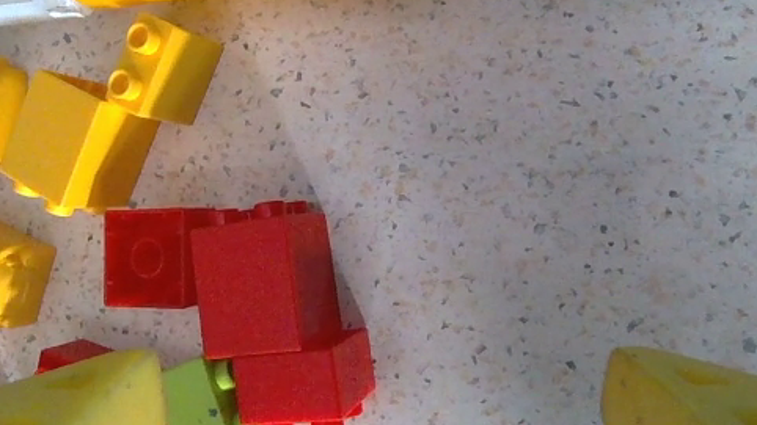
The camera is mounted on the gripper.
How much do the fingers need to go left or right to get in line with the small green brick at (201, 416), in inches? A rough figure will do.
2 inches to the left
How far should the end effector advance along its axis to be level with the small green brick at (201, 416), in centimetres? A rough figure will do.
about 6 centimetres
